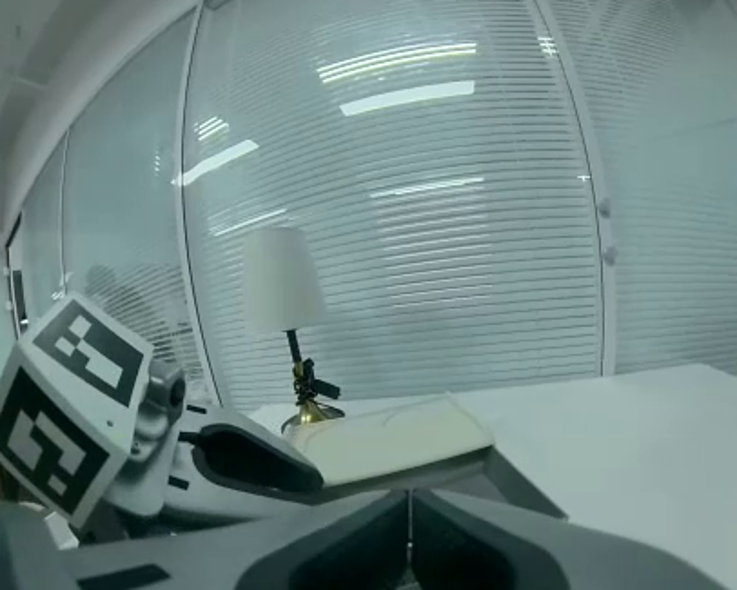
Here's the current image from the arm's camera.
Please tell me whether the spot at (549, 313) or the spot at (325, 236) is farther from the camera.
The spot at (325, 236) is further.
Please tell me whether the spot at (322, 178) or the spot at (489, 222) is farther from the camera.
The spot at (322, 178) is further.
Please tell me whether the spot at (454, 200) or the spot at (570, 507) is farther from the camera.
The spot at (454, 200) is further.
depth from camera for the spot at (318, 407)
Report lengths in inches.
About 20.1 in.
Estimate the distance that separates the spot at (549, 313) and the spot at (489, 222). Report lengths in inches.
About 9.7 in, straight-line.
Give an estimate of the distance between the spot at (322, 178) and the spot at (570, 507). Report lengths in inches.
My estimate is 30.8 in.
